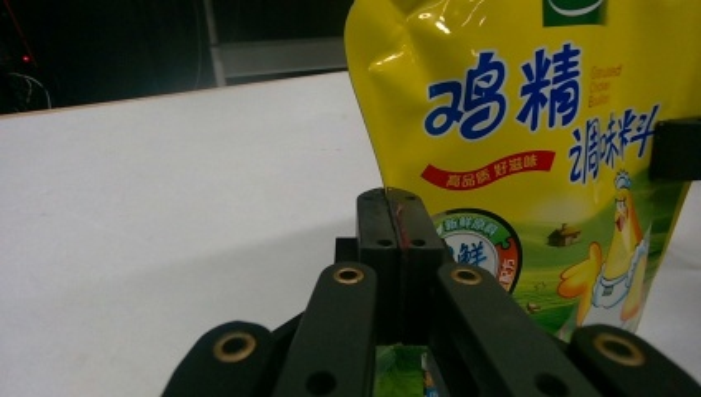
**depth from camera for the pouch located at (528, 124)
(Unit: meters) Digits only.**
0.102

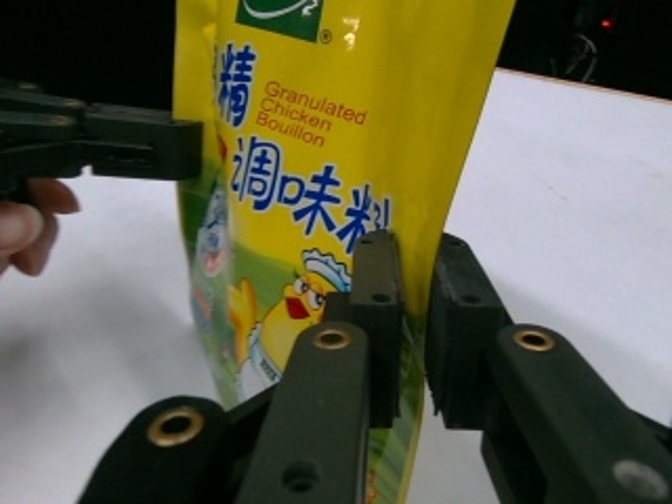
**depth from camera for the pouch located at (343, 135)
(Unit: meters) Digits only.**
0.116

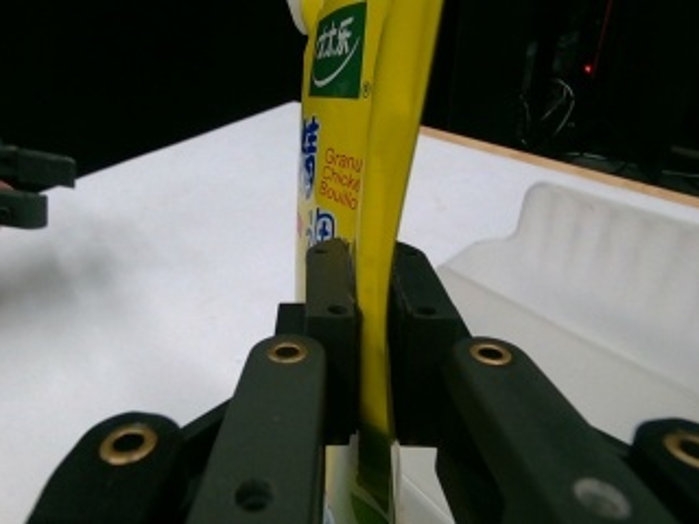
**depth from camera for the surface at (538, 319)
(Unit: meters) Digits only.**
0.215

